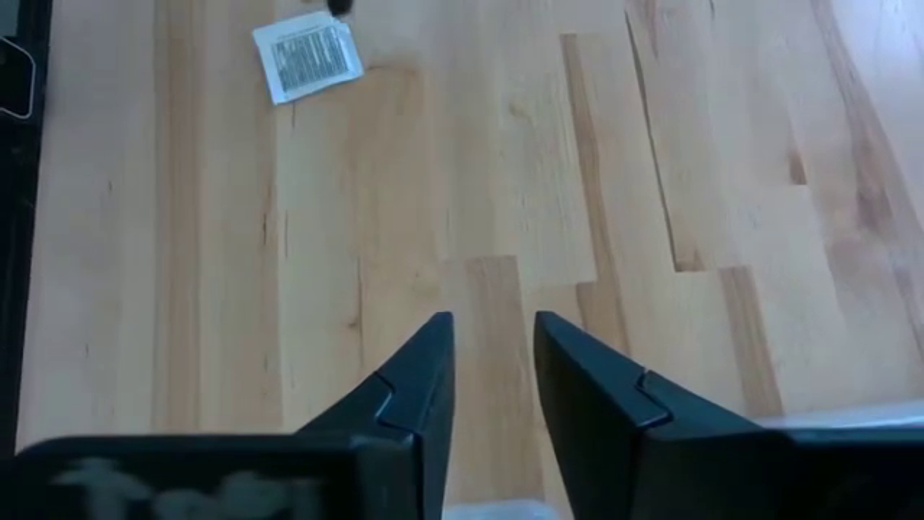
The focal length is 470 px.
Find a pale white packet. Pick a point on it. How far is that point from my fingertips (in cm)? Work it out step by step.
Where the fingertips would meet: at (505, 338), depth ≈ 10.9 cm
Pale white packet: at (306, 45), depth ≈ 29.1 cm
Ahead = object depth - fingertip depth = 29.1 - 10.9 = 18.2 cm
Right of the fingertips ≈ -10.5 cm
Down from the fingertips ≈ -15.0 cm
Total distance = √(ahead² + right² + down²) = √(18.2² + (-10.5)² + (-15.0)²) = 25.8 cm
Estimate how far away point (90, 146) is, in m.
0.278
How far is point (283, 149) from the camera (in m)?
0.277
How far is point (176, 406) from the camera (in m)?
0.249
